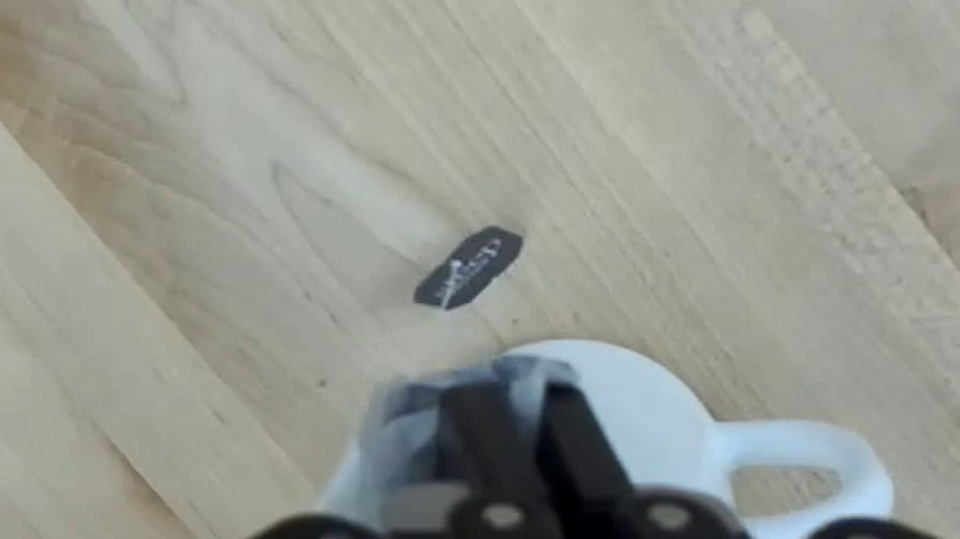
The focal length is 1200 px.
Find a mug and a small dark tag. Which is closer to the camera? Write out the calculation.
Mug: at (639, 398), depth ~ 28.4 cm
Small dark tag: at (469, 269), depth ~ 31.4 cm
Comparison: 28.4 < 31.4
Closer to the camera: mug
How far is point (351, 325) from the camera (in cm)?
32.8
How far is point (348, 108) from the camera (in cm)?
30.8
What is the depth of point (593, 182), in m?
0.299
